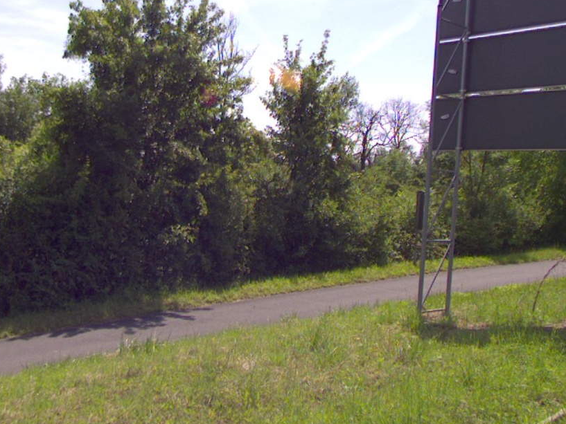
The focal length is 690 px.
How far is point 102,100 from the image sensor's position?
12.9m

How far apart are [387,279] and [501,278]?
256 cm

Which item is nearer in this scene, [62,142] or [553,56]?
[553,56]

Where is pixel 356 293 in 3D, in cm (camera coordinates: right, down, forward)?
(141, 156, 1403)

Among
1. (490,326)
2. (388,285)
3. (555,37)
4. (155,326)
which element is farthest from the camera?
(388,285)

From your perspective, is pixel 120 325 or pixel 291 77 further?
pixel 291 77

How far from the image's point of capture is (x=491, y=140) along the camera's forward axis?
1010 cm

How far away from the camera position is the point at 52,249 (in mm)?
12168

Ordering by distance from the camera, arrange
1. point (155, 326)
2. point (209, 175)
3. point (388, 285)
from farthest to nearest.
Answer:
point (209, 175)
point (388, 285)
point (155, 326)

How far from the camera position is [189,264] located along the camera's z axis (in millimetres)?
14148

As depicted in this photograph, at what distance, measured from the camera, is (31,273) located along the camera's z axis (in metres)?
11.7

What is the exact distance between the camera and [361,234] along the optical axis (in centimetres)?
1827

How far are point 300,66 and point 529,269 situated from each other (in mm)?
7426

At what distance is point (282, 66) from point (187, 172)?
4924 mm

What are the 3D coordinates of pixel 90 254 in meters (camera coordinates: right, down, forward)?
(-3.56, 0.75, 12.37)

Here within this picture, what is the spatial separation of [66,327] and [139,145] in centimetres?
489

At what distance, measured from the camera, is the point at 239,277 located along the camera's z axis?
51.0 ft

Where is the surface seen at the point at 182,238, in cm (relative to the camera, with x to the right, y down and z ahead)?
(-206, 52, 1383)

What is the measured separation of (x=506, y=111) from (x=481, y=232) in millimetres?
11876

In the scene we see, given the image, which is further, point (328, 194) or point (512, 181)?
point (512, 181)

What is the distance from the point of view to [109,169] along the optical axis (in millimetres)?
13420

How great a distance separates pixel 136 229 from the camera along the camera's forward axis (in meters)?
15.8

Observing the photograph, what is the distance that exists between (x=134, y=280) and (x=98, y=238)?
1.12 meters
